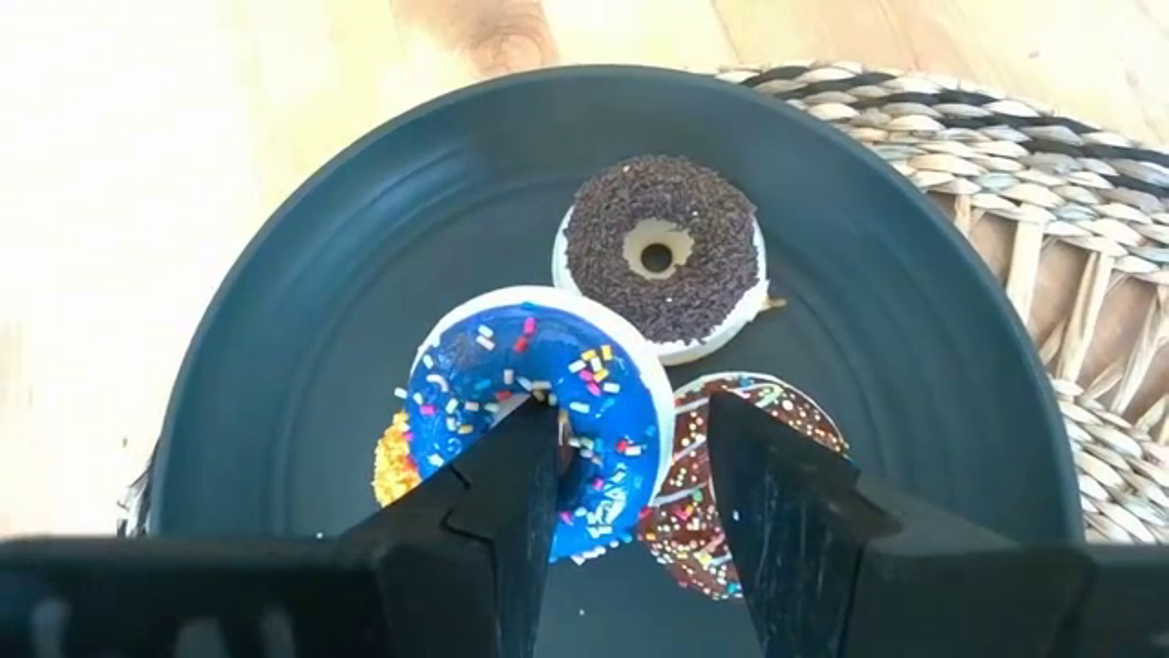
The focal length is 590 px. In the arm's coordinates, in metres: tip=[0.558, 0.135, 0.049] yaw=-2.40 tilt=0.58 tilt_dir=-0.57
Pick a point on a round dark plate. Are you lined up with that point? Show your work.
Round dark plate: at (415, 227)
Going straight down, the gripper lands at: (640, 426)
Offset right in the picture ≈ -0.059 m
Offset up in the picture ≈ 0.051 m
Picture right, in the arm's axes = (cos(yaw), sin(yaw)) = (cos(-2.40), sin(-2.40)) = (-0.737, -0.675)
Picture up, in the arm's axes = (-sin(yaw), cos(yaw)) = (0.675, -0.737)
Move = offset right * picture right + offset up * picture up = -0.059 * (-0.737, -0.675) + 0.051 * (0.675, -0.737) = (0.078, 0.002) m
Goal = tip + move = (0.558, 0.135) + (0.078, 0.002) = (0.636, 0.137) m
Distance to move = sqrt(0.078^2 + 0.002^2) = 0.078 m
Lined up (within 0.02 m)? 0.078 >= 0.02, so no
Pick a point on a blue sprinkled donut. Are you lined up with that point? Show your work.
Blue sprinkled donut: at (530, 340)
Going straight down, the gripper lands at: (640, 426)
Offset right in the picture ≈ -0.016 m
Offset up in the picture ≈ 0.012 m
Picture right, in the arm's axes = (cos(yaw), sin(yaw)) = (cos(-2.40), sin(-2.40)) = (-0.737, -0.675)
Picture up, in the arm's axes = (-sin(yaw), cos(yaw)) = (0.675, -0.737)
Move = offset right * picture right + offset up * picture up = -0.016 * (-0.737, -0.675) + 0.012 * (0.675, -0.737) = (0.020, 0.002) m
Goal = tip + move = (0.558, 0.135) + (0.020, 0.002) = (0.578, 0.137) m
Distance to move = sqrt(0.020^2 + 0.002^2) = 0.02010 m
Lined up (within 0.02 m)? 0.02010 >= 0.02, so no
